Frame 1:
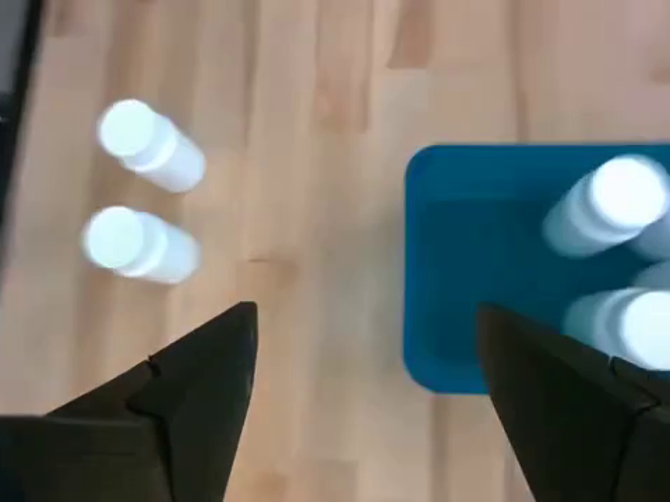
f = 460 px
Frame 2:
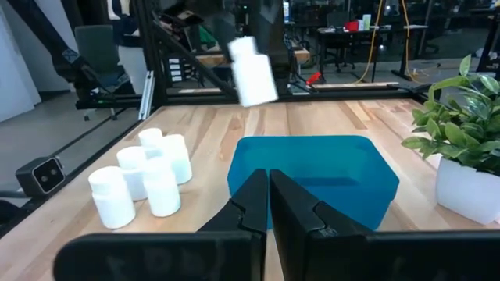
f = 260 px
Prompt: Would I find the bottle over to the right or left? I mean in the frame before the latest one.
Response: right

